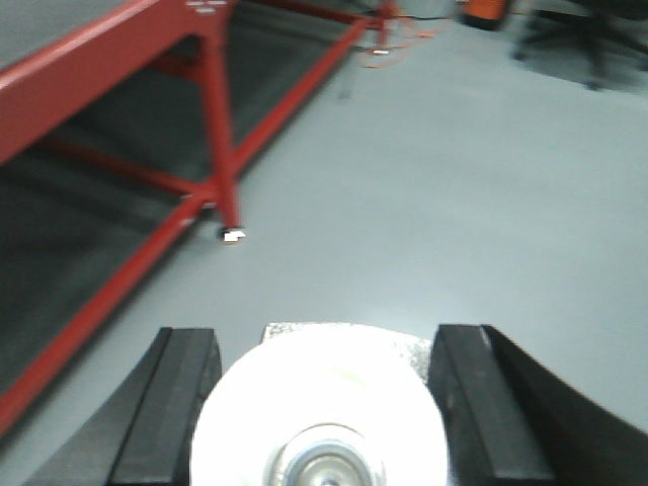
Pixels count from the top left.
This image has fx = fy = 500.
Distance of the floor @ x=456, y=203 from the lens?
Roughly 1.61 m.
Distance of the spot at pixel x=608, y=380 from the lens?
Roughly 1.19 m.
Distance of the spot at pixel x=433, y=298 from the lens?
Roughly 1.35 m.
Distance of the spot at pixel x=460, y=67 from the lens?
Roughly 2.20 m.
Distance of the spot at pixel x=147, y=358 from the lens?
Roughly 0.12 m.
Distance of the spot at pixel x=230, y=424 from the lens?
Roughly 0.10 m.
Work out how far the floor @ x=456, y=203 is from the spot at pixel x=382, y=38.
Roughly 1.07 m.
